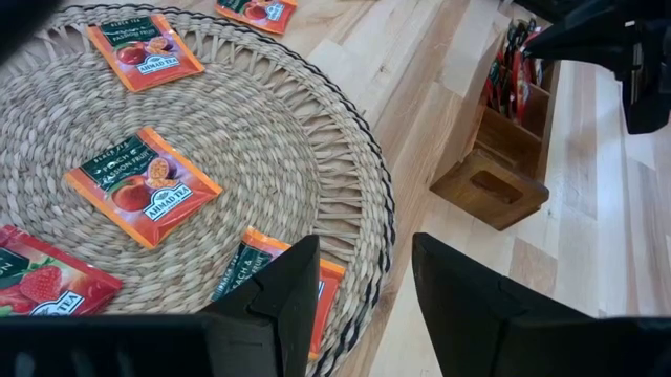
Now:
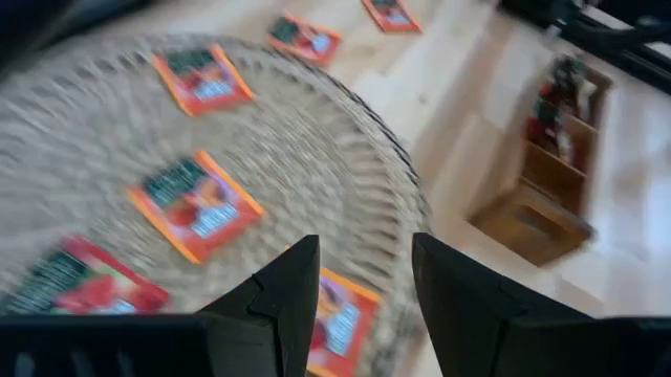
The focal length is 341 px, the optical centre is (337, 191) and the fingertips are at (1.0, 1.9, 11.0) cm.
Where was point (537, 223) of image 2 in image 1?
[495, 187]
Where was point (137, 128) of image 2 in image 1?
[74, 106]
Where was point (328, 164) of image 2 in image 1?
[287, 138]
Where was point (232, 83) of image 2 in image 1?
[178, 54]
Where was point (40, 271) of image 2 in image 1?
out of view
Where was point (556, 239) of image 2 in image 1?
[514, 202]
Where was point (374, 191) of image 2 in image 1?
[335, 163]
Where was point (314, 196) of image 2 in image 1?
[272, 171]
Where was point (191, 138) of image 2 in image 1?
[136, 116]
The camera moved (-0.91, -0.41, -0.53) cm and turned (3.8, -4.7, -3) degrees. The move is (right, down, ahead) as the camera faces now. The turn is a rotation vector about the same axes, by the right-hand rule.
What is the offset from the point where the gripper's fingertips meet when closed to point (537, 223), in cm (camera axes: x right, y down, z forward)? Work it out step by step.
Match in image 1: (495, 187)
Lens distortion: small
Corrected for the turn = (495, 187) rotated by (-3.8, 4.7, 3) degrees = (530, 219)
Disparity in x = 530 − 537 = -7 px, too small to triangulate
Estimated depth ≈ 26.9 cm
Right of the camera = (x − centre x) × depth / focal length = (537 − 337) × 26.9 / 341 = 15.8 cm
Down from the camera = (y − centre y) × depth / focal length = (223 − 191) × 26.9 / 341 = 2.5 cm
Offset = (right, down, depth) − fingertips = (15.8, 2.5, 26.9) − (1.0, 1.9, 11.0) = (14.8, 0.6, 15.9) cm
Between the fingers? no
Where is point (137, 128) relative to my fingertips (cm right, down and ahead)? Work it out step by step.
Match in image 1: (74, 106)
Lens distortion: small, but the parallax is too slight for a reliable depth
Estimated depth ≈ 27.4 cm
Right of the camera ≈ -16.2 cm
Down from the camera ≈ -5.2 cm
Offset = (right, down, depth) − fingertips = (-16.2, -5.2, 27.4) − (1.0, 1.9, 11.0) = (-17.2, -7.1, 16.4) cm
Between the fingers? no
